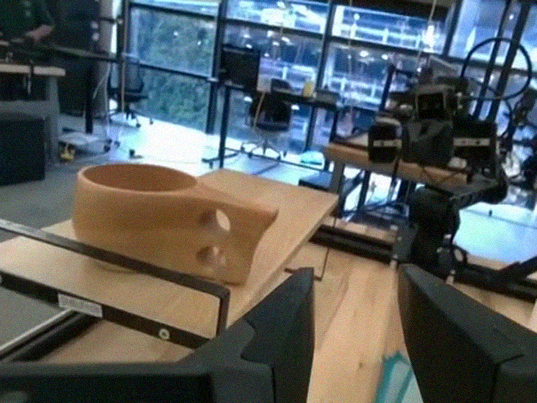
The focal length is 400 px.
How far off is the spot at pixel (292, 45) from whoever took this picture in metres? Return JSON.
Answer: {"value_m": 4.76}
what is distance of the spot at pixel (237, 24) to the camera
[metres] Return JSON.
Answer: {"value_m": 4.94}
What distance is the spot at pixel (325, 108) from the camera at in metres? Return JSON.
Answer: {"value_m": 4.19}
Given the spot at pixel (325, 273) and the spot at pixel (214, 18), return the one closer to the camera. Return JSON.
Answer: {"value": "spot at pixel (325, 273)"}
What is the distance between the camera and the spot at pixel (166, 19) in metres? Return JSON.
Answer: {"value_m": 5.17}
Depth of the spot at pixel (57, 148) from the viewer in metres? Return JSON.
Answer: {"value_m": 3.63}
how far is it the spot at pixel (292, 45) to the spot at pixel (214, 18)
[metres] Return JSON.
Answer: {"value_m": 1.01}
